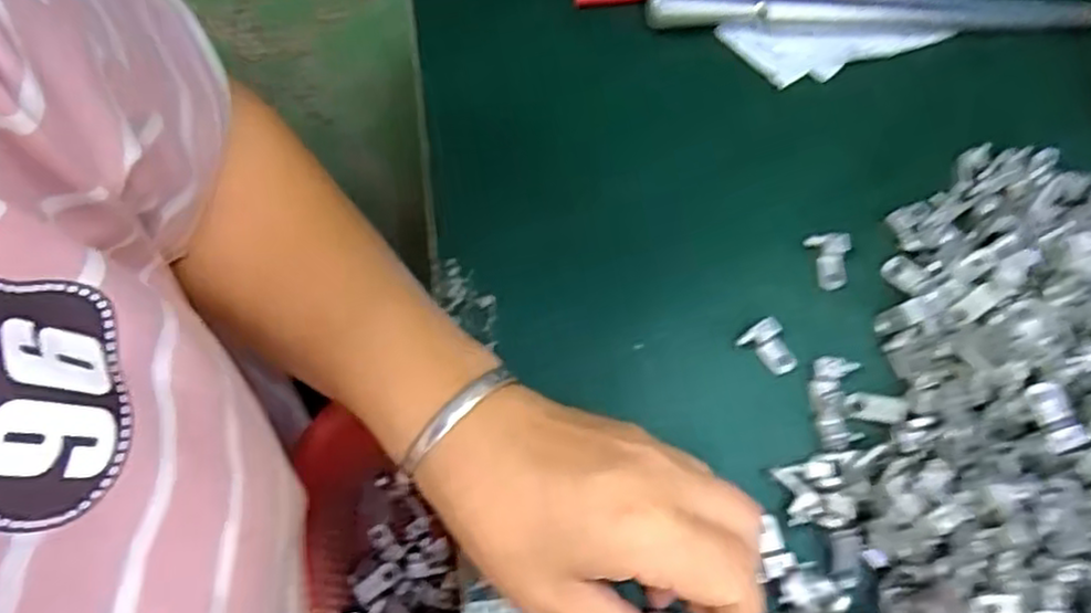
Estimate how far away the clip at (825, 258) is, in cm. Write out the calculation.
Endpoints: (827, 232), (828, 291)
True size ≈ 2.7 cm
Size in pixels = √((828 - 827)² + (291 - 232)²) = 59 px
Focal length ≈ 760 px
Distance = focal length × true size / size in pixels = 760 × 2.7 / 59 = 34.8 cm
